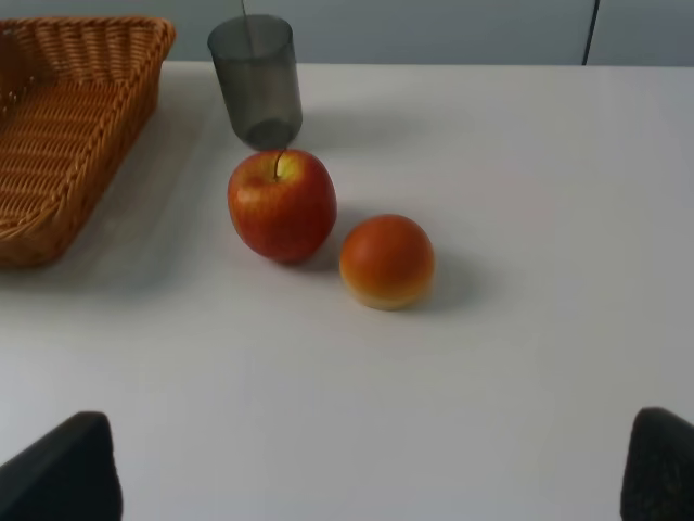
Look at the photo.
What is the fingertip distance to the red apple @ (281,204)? 34.4cm in a straight line.
